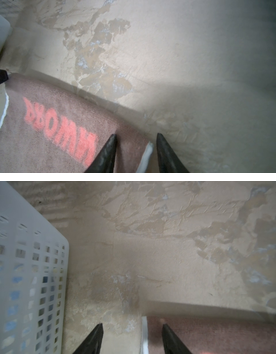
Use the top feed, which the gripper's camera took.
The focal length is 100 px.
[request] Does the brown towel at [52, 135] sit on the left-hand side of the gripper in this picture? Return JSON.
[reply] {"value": true}
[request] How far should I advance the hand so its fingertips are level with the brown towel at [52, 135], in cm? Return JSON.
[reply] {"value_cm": 2.9}
